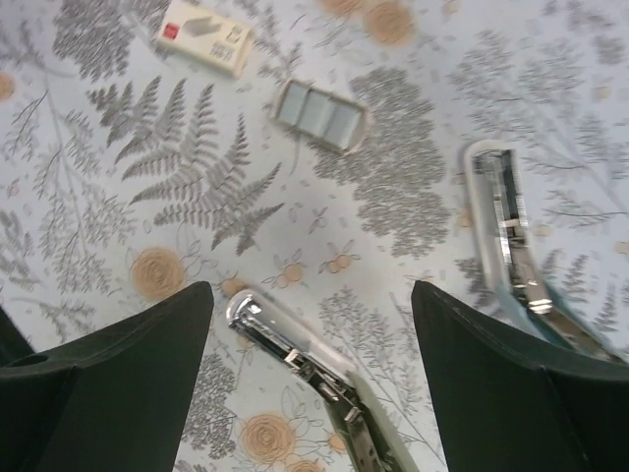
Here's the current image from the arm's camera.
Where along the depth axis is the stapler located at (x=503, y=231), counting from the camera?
9.5 in.
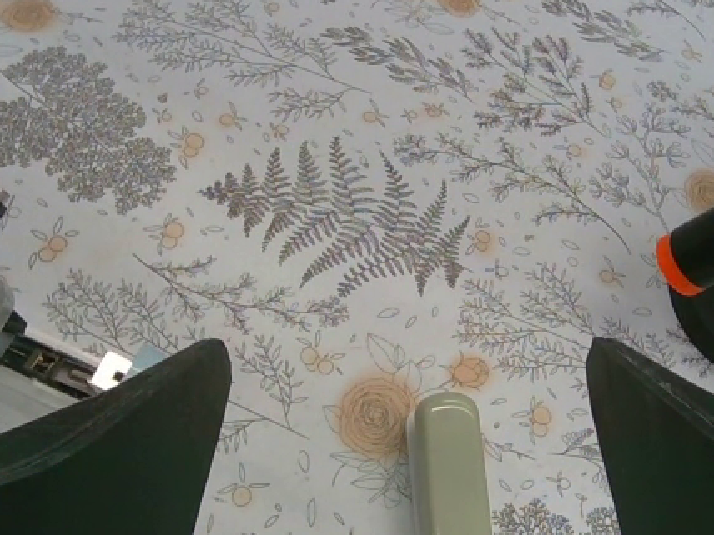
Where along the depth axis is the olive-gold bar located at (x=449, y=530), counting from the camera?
11.0 in.
